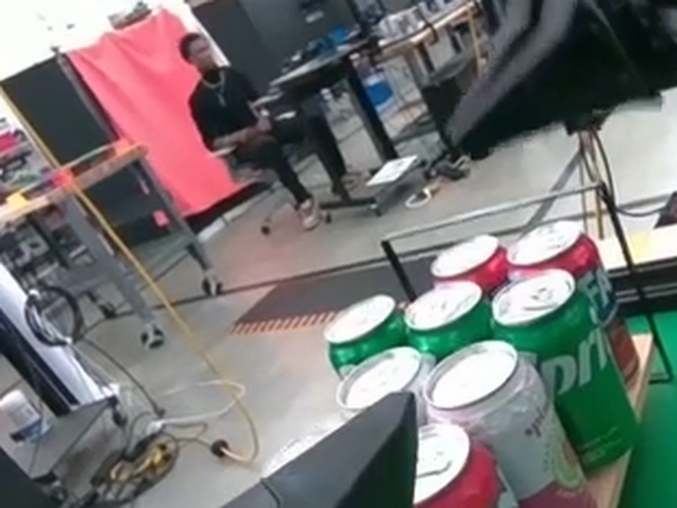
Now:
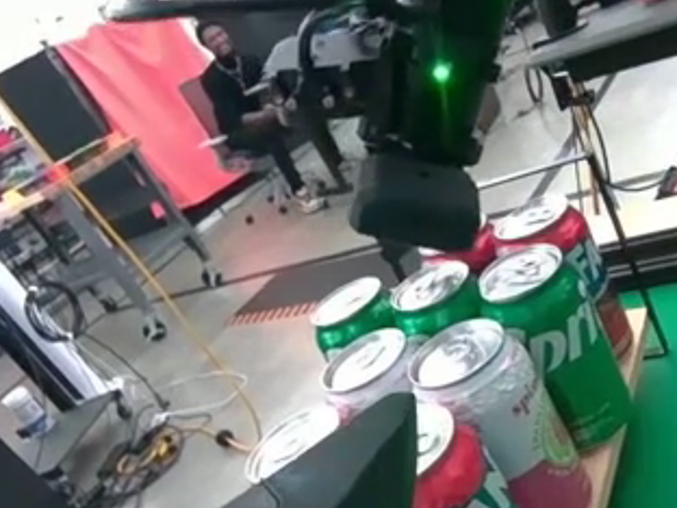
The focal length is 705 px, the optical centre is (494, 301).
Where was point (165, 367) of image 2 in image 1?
[163, 375]
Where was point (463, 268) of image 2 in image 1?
[475, 289]
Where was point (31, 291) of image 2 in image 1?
[31, 295]
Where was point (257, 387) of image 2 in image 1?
[255, 397]
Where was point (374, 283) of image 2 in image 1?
[387, 302]
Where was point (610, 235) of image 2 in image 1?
[618, 260]
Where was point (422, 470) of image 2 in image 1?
[437, 485]
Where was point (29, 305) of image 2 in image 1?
[29, 308]
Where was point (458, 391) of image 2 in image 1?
[473, 412]
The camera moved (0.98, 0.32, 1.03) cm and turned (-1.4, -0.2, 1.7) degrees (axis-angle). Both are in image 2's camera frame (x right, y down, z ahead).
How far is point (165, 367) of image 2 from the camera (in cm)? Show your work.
Match in image 1: (163, 375)
Lens distortion: small
Without the rotation = (163, 375) rotated by (1.4, 0.2, -1.7) degrees = (169, 367)
Parallax in x = 169 - 165 = 4 px, too small to triangulate
Depth ~ 347.2 cm
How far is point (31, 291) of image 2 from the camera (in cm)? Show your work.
Match in image 1: (31, 295)
Lens distortion: small
Without the rotation = (31, 295) rotated by (1.4, 0.2, -1.7) degrees = (34, 291)
Parallax in x = 34 - 31 = 3 px, too small to triangulate
Depth ~ 299.4 cm
